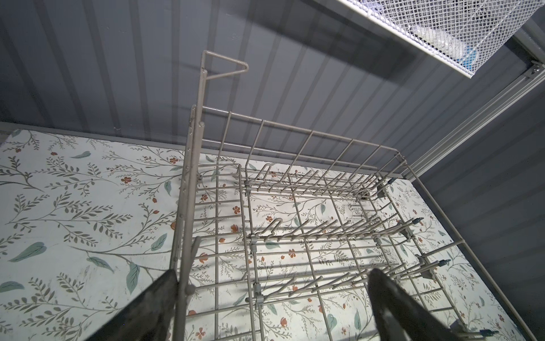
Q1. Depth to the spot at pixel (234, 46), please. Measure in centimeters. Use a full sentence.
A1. Relative to the camera, the spot at pixel (234, 46) sits at a depth of 35cm.

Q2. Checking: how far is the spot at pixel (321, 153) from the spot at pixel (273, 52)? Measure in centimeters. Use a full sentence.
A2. The Euclidean distance from the spot at pixel (321, 153) to the spot at pixel (273, 52) measures 33cm.

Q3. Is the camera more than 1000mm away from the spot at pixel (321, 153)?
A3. no

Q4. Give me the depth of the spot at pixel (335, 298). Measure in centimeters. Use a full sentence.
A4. From where the picture was taken, the spot at pixel (335, 298) is about 37cm away.

